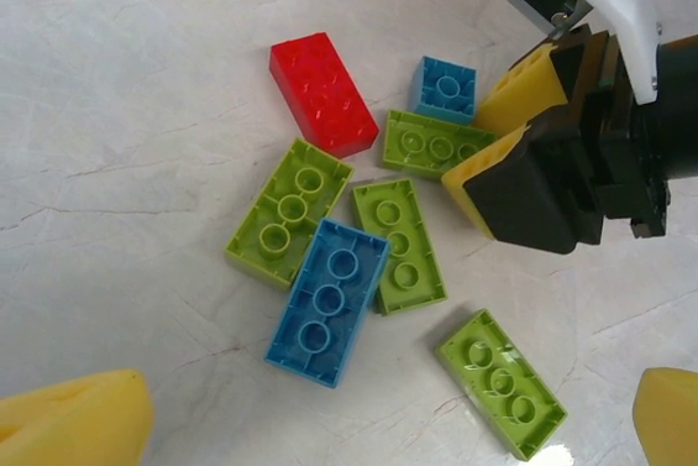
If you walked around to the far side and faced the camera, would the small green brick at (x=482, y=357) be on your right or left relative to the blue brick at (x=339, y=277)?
left

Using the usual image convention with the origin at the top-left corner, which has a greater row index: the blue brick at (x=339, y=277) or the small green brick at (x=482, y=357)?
the small green brick

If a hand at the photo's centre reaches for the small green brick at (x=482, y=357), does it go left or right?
right

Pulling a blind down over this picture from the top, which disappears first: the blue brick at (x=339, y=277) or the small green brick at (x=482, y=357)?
the blue brick

